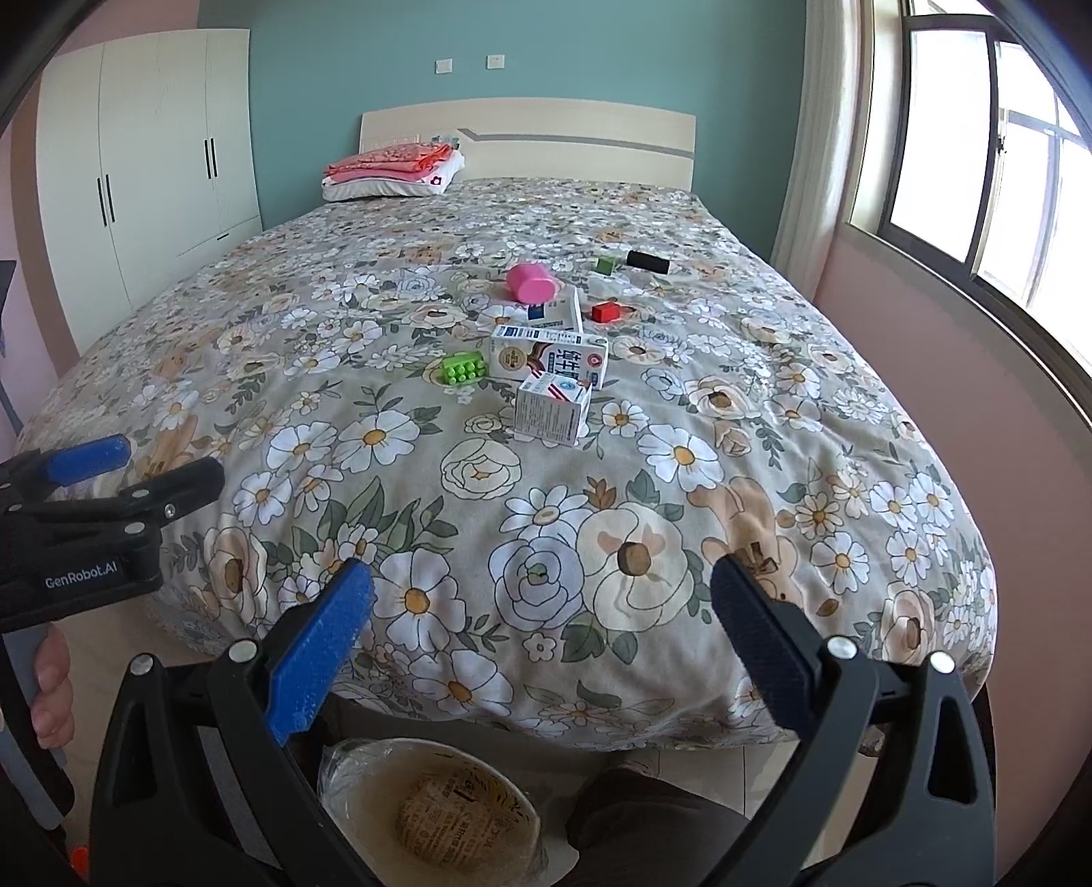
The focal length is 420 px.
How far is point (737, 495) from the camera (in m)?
0.327
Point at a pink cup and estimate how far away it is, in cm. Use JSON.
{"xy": [531, 282], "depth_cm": 59.1}
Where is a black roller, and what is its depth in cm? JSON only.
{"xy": [649, 261], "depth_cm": 75.6}
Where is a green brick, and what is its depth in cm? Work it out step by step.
Pixel: (465, 369)
Endpoints: (442, 371), (485, 364)
Size in pixels = √((485 − 442)² + (371 − 364)²) = 44 px
Physical size ≈ 4.6 cm
Depth = focal length × physical size ÷ size in pixels = 420 × 4.6 ÷ 44 = 43.9 cm
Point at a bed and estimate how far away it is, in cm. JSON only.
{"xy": [205, 355], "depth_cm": 49.1}
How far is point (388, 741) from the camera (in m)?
0.365
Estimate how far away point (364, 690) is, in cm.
30.7
